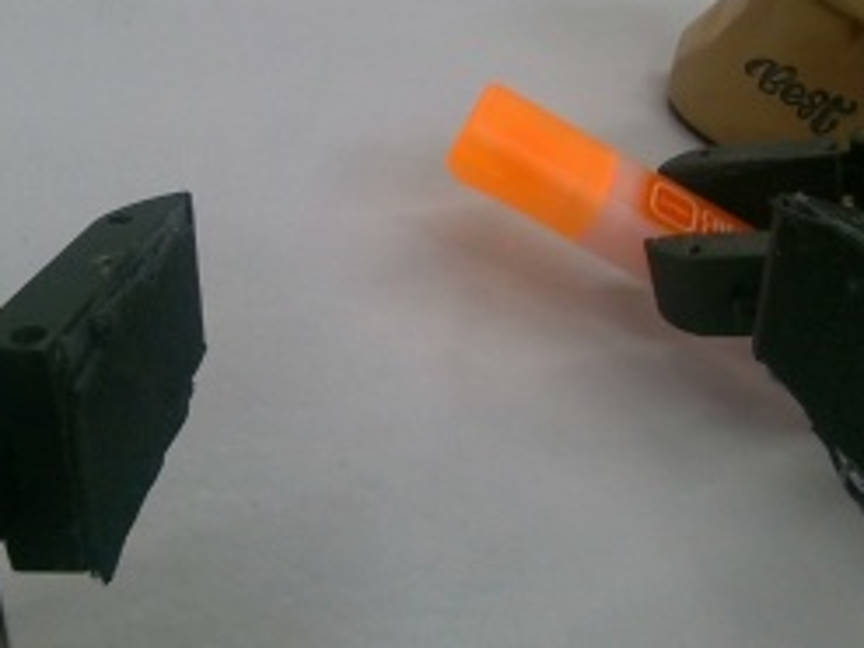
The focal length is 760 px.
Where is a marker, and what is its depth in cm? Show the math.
Pixel: (529, 159)
Edges: (572, 239), (618, 157)
Size in the image = √((618 − 572)² + (239 − 157)²) = 94 px
Physical size ≈ 2.3 cm
Depth = focal length × physical size ÷ size in the image = 760 × 2.3 ÷ 94 = 18.6 cm
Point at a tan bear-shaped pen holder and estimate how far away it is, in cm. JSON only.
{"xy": [816, 57], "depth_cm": 22.6}
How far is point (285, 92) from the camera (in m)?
0.222
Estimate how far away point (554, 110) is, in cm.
25.4
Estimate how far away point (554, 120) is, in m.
0.182
